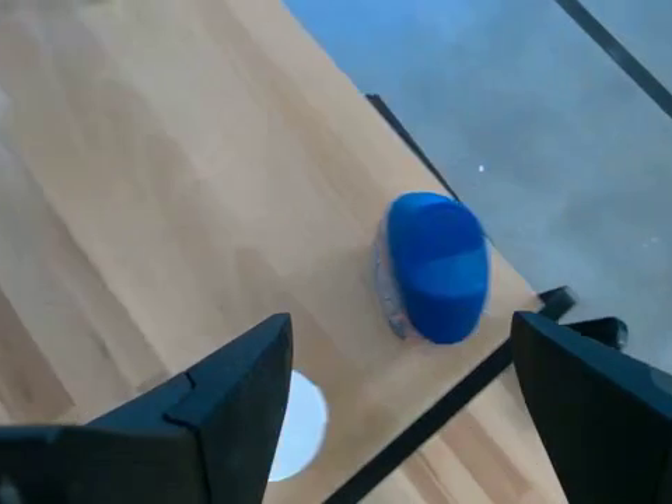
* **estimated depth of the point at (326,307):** 26 centimeters
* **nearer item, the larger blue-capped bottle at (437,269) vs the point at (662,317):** The larger blue-capped bottle at (437,269)
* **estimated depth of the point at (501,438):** 39 centimeters
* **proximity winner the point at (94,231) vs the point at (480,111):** The point at (94,231)
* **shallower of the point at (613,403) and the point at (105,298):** The point at (613,403)
